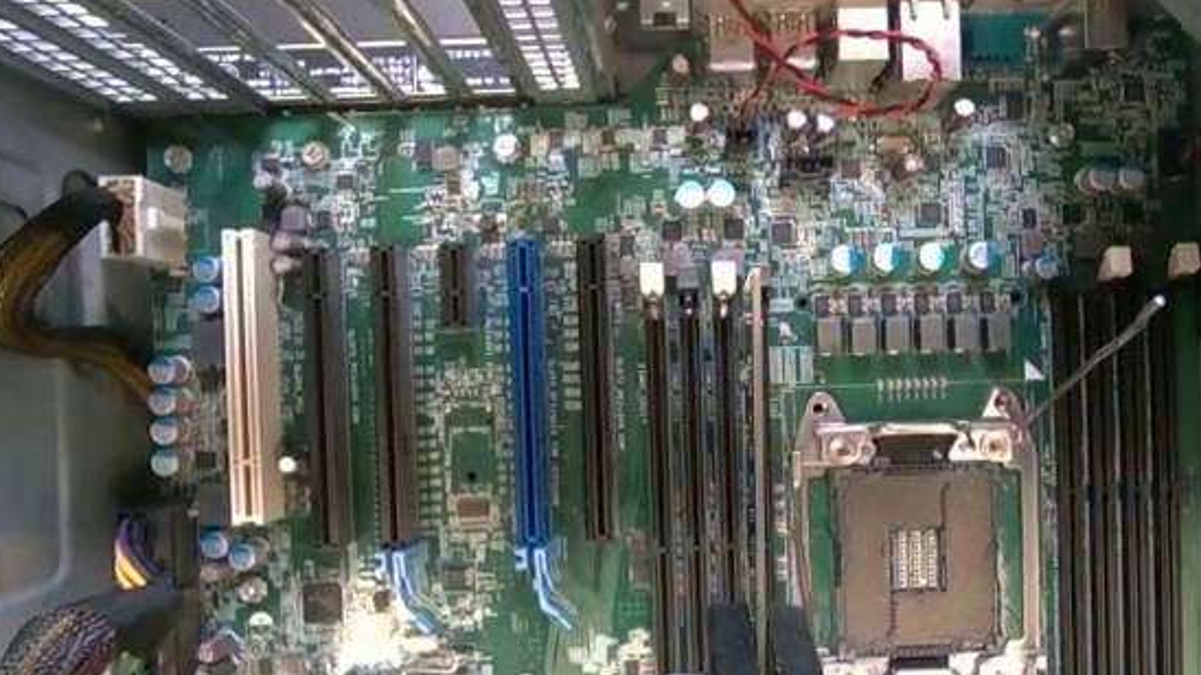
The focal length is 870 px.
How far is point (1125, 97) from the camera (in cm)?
26.7
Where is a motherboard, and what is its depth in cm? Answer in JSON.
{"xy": [542, 382], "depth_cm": 26.2}
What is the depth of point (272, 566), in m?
0.265
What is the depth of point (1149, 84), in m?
0.268
